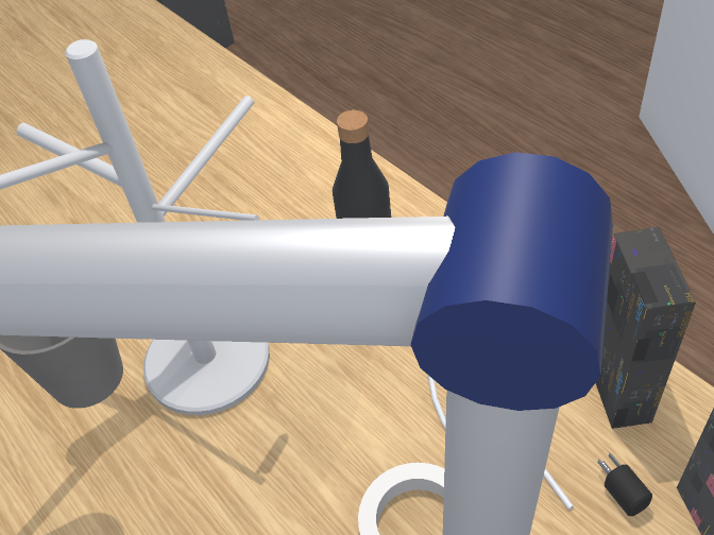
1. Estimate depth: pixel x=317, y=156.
It's about 111.5 centimeters away.
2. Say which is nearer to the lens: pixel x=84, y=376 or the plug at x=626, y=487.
Pixel x=84, y=376, by the look of it.
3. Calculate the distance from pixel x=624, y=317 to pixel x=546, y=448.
Somewhere around 44.0 centimeters.
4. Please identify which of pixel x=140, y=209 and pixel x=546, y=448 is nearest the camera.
Pretty sure it's pixel x=546, y=448.
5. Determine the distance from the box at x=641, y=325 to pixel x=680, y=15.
roughly 124.5 centimeters
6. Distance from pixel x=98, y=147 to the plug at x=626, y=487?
Roughly 54.2 centimeters.
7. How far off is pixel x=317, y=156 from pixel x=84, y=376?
It comes to 56.6 centimeters.
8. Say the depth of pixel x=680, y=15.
Maybe 170.3 centimeters.
